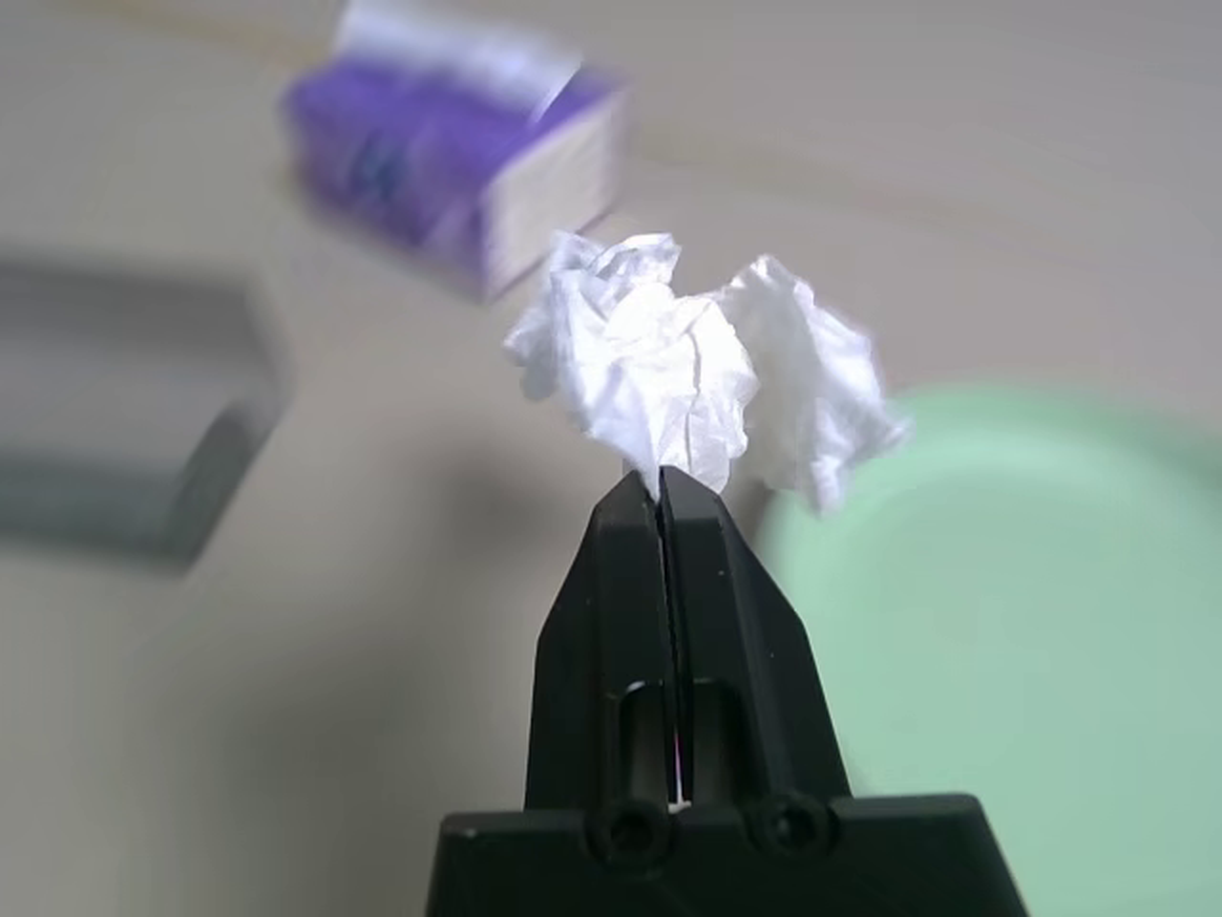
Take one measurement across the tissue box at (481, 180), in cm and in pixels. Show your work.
True span ≈ 15.4 cm
Edges: (302, 171), (615, 188)
Span in pixels = √((615 − 302)² + (188 − 171)²) = 313 px
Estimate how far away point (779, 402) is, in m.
0.15
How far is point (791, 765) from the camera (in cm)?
7.4
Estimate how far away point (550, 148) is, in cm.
31.5
